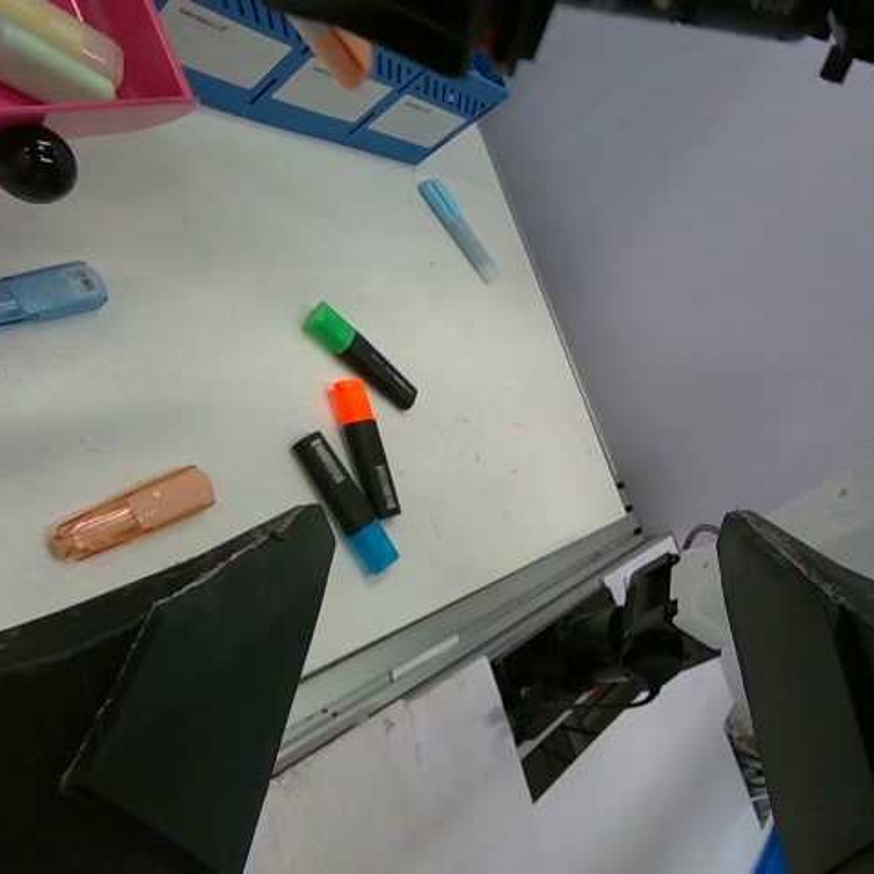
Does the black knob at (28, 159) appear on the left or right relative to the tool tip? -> Left
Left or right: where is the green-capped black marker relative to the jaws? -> Left
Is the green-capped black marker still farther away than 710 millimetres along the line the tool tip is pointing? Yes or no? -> No
